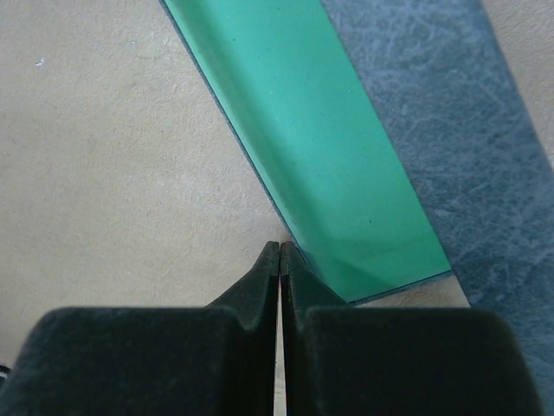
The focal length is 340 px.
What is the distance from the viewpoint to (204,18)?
0.428 ft

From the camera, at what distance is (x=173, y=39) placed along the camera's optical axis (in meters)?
0.140

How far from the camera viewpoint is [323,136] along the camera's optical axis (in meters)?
0.133

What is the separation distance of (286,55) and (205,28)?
0.035m

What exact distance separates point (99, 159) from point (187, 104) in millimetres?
61

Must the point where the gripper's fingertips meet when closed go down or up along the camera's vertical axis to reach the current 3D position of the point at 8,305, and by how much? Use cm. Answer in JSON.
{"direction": "down", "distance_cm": 5.0}

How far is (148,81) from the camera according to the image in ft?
0.492

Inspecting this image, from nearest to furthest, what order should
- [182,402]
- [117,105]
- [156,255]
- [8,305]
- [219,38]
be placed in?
[182,402]
[219,38]
[117,105]
[156,255]
[8,305]

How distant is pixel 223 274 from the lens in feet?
0.563

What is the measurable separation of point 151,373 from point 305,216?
0.380ft

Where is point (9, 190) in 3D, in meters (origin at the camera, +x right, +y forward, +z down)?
(-0.162, 0.200, -0.013)

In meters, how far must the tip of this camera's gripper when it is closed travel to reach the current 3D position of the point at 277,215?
0.015

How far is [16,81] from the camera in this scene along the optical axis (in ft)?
0.565

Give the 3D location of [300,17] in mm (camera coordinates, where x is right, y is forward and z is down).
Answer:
(7, 122, -70)

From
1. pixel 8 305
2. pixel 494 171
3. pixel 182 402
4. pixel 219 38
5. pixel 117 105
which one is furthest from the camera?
pixel 8 305

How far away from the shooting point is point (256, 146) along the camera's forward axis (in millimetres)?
140

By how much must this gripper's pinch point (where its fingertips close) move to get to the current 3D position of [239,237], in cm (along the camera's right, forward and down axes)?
(-1.9, 1.2, -0.4)

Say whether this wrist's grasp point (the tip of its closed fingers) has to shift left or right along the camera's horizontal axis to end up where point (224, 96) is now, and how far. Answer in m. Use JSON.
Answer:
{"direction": "left", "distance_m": 0.023}

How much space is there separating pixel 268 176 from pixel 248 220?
0.026 m

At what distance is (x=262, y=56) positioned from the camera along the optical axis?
5.10 inches

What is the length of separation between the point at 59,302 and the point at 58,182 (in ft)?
0.280

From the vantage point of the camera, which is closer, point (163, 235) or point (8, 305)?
point (163, 235)

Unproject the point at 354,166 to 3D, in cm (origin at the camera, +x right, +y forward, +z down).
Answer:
(2.8, 13.3, -1.8)

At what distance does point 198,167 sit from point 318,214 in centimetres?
5.9

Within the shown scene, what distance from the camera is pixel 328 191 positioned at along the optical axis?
5.46 inches

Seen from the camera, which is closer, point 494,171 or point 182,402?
point 182,402

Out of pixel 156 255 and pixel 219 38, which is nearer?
pixel 219 38
